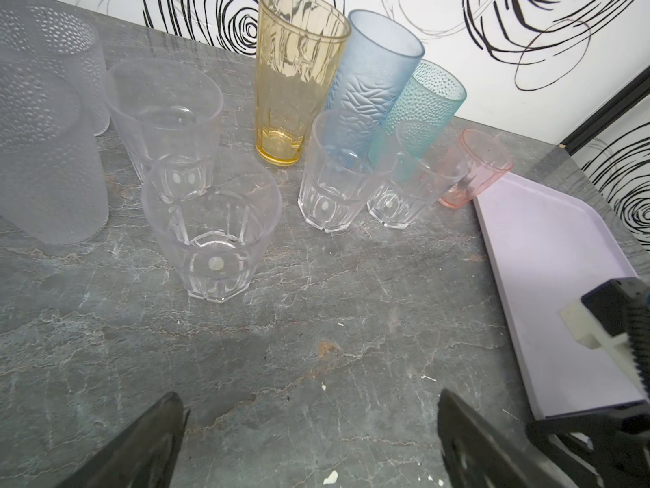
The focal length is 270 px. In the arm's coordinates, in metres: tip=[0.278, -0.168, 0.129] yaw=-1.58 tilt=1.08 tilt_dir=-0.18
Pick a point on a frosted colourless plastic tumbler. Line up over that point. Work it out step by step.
Frosted colourless plastic tumbler: at (22, 153)
Going straight down, the gripper lands at: (256, 426)
Gap right in the picture ~ -0.149 m
Gap up in the picture ~ 0.113 m
Picture right, in the arm's axes = (cos(yaw), sin(yaw)) = (cos(-1.58), sin(-1.58)) = (-0.009, -1.000)
Picture up, in the arm's axes = (-sin(yaw), cos(yaw)) = (1.000, -0.009)
Move = gap right * picture right + gap up * picture up = -0.149 * (-0.009, -1.000) + 0.113 * (1.000, -0.009) = (0.114, 0.148) m
New position = tip + move = (0.278, -0.168) + (0.114, 0.148) = (0.392, -0.020) m
Distance to move = sqrt(0.114**2 + 0.148**2) = 0.187 m
Lined up before the move (within 0.02 m)? 0.187 >= 0.02, so no
